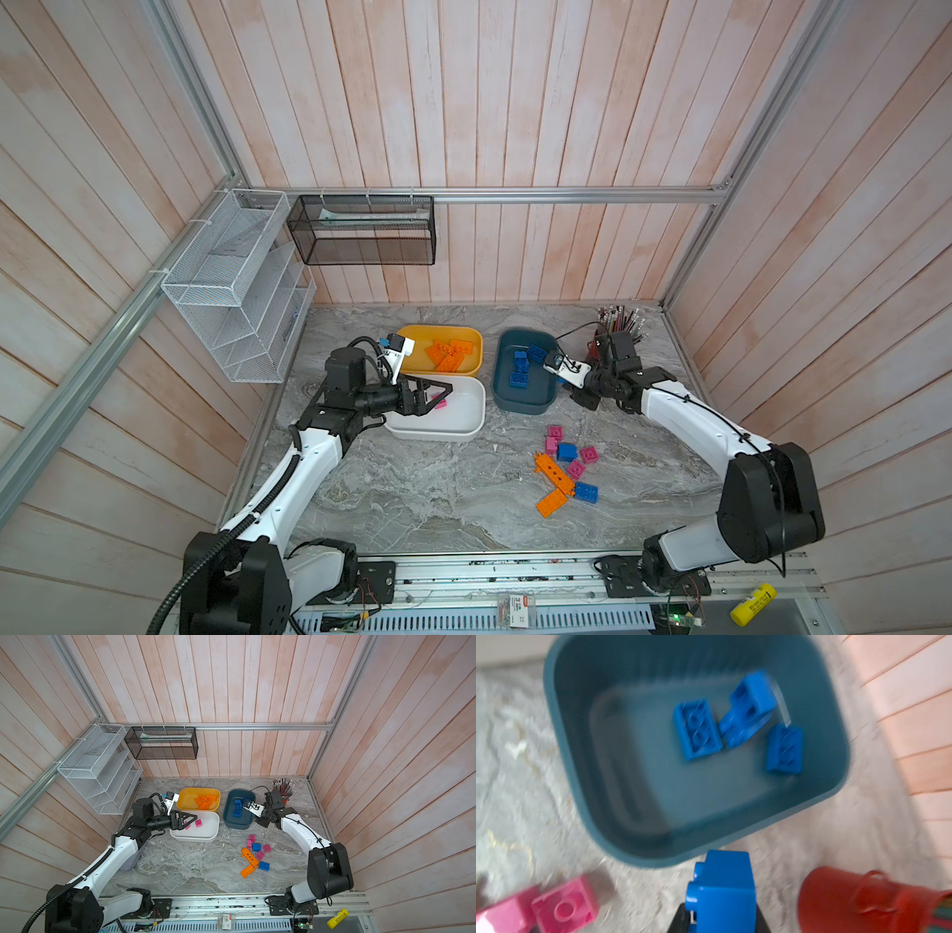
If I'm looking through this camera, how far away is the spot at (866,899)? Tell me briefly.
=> About 18.5 centimetres.
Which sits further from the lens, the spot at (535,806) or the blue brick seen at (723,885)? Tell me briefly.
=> The spot at (535,806) is the more distant one.
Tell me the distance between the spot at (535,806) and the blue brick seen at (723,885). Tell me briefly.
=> roughly 17.9 centimetres
